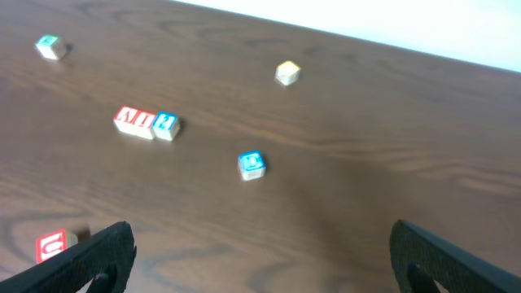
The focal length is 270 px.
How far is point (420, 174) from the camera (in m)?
0.44
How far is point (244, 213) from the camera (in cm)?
37.6
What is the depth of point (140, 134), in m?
0.42
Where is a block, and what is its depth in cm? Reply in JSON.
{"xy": [252, 165], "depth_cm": 38.5}
